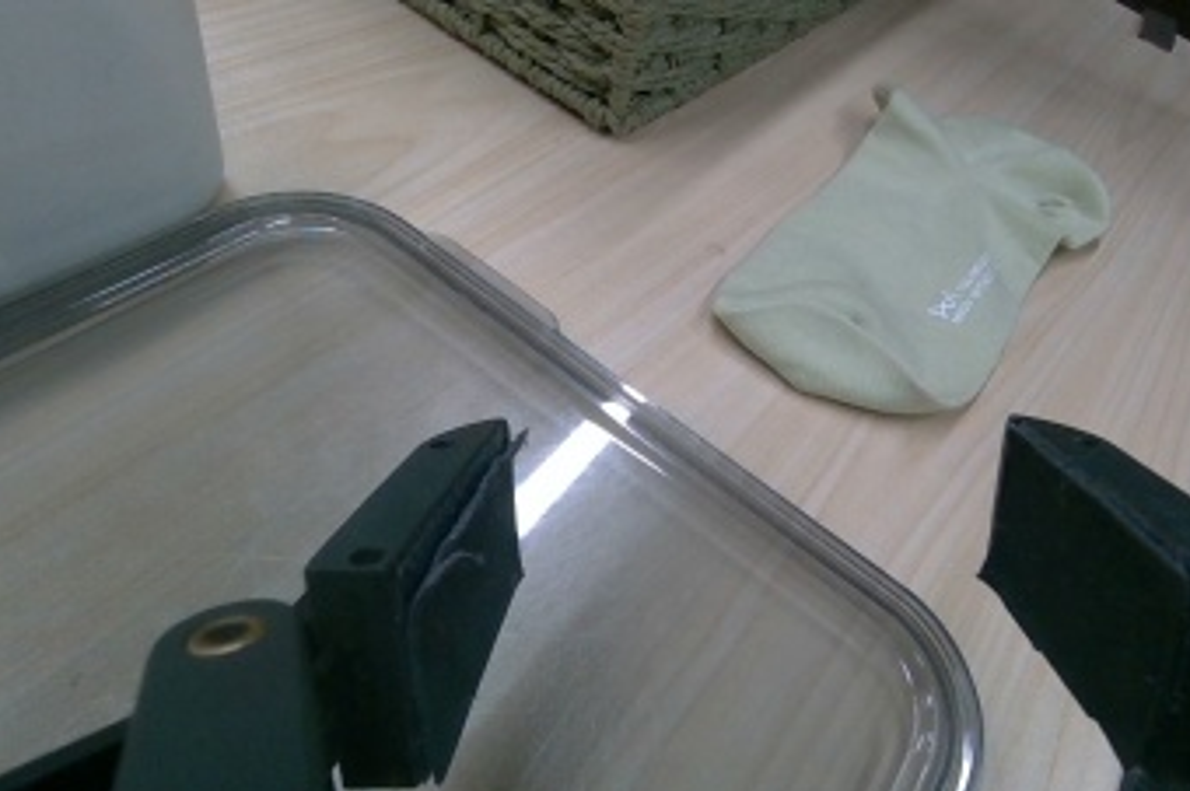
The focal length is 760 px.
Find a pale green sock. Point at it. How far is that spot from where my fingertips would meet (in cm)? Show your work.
Where the fingertips would meet: pixel (748, 470), depth ≈ 11.4 cm
Pale green sock: pixel (922, 264), depth ≈ 24.3 cm
Ahead = object depth - fingertip depth = 24.3 - 11.4 = 12.9 cm
Right of the fingertips ≈ 6.7 cm
Down from the fingertips ≈ -5.7 cm
Straight-line distance = √(ahead² + right² + down²) = √(12.9² + 6.7² + (-5.7)²) = 15.6 cm
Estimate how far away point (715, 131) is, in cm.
25.9
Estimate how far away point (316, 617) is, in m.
0.066
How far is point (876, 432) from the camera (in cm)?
19.8
